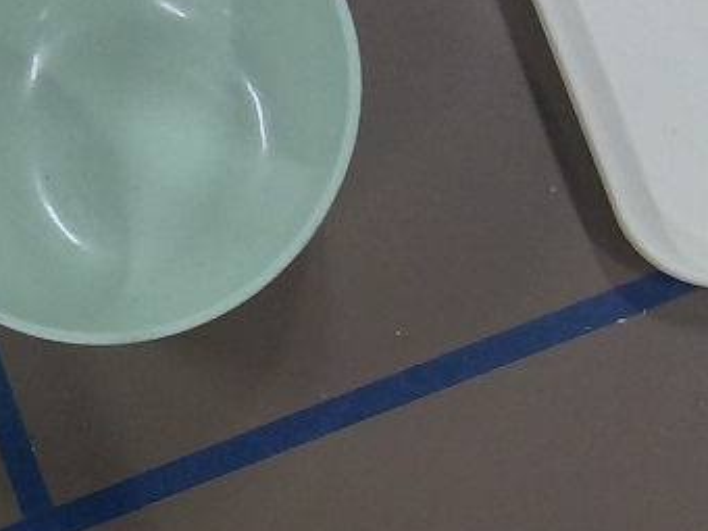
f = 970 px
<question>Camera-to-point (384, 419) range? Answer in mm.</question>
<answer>Maybe 297 mm.</answer>
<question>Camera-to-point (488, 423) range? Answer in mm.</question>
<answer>Maybe 296 mm.</answer>
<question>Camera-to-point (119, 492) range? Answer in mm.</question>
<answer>Maybe 293 mm.</answer>
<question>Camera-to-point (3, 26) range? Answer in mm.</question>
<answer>Maybe 288 mm.</answer>
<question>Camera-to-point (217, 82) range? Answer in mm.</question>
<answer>Maybe 303 mm.</answer>
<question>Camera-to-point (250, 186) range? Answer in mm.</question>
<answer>Maybe 295 mm.</answer>
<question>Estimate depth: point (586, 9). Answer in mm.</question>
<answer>Roughly 315 mm from the viewpoint.</answer>
